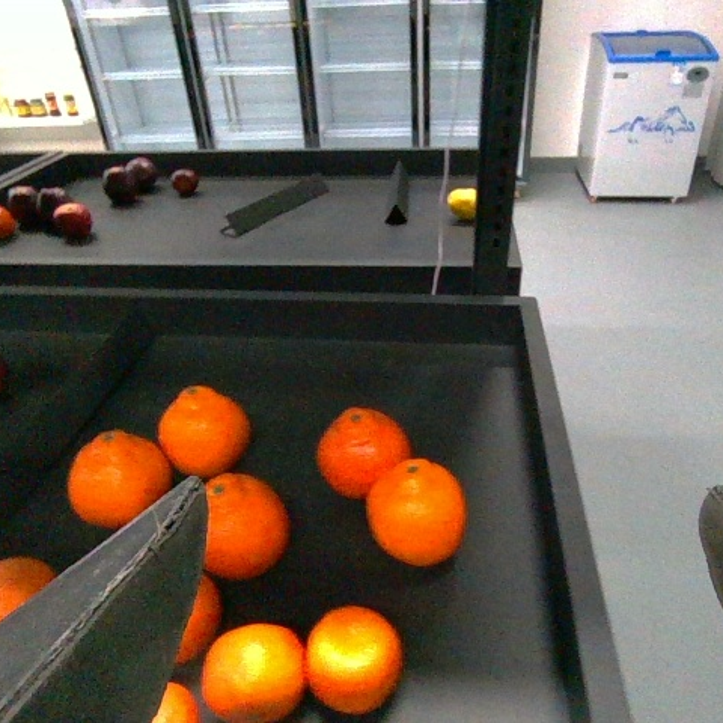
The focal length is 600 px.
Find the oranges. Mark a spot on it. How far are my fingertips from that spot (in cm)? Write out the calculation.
Where the fingertips would meet: at (451, 503), depth ≈ 10.0 cm
Oranges: at (416, 509), depth ≈ 53.1 cm
Ahead = object depth - fingertip depth = 53.1 - 10.0 = 43.1 cm
Right of the fingertips ≈ 0.3 cm
Down from the fingertips ≈ 10.2 cm
Distance = sqrt(ahead^2 + right^2 + down^2) = sqrt(43.1^2 + 0.3^2 + 10.2^2) = 44.3 cm
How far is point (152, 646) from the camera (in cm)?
8.2
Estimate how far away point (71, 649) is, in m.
0.065
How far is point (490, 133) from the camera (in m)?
0.766
